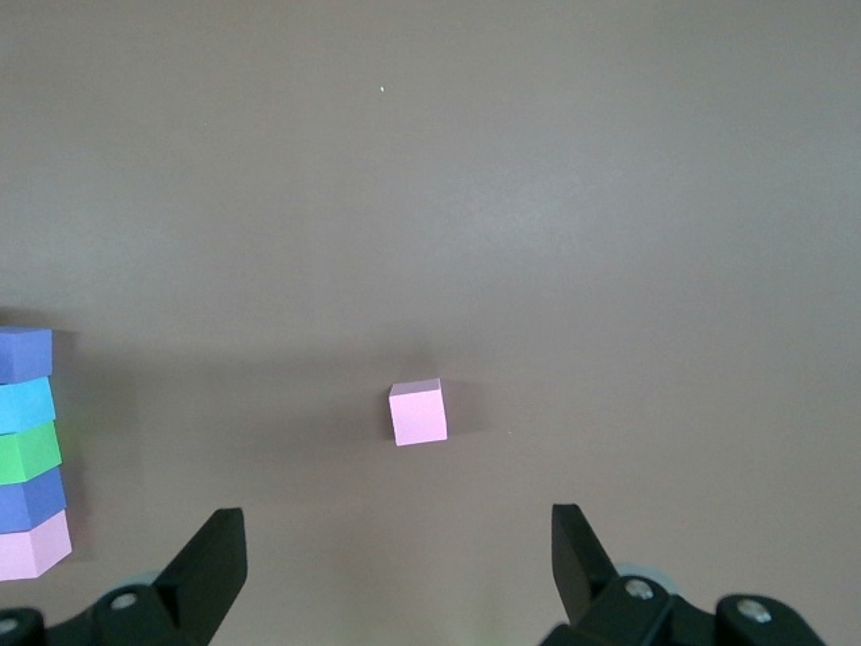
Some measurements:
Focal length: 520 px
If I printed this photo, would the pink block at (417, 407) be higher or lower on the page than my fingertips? Higher
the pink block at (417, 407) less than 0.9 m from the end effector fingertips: Yep
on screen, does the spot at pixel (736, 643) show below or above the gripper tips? Below
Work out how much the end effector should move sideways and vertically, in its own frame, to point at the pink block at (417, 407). 0.004 m left, 0.086 m down
